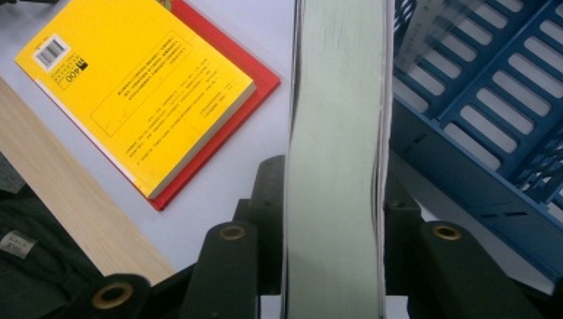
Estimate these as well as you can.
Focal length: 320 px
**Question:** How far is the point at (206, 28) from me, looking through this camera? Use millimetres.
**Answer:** 338

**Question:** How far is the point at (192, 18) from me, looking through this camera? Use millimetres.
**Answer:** 342

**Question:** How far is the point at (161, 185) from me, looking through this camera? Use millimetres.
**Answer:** 298

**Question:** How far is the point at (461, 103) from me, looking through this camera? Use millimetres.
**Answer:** 293

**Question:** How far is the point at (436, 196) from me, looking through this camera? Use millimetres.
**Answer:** 284

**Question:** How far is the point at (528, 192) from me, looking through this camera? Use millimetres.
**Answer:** 221

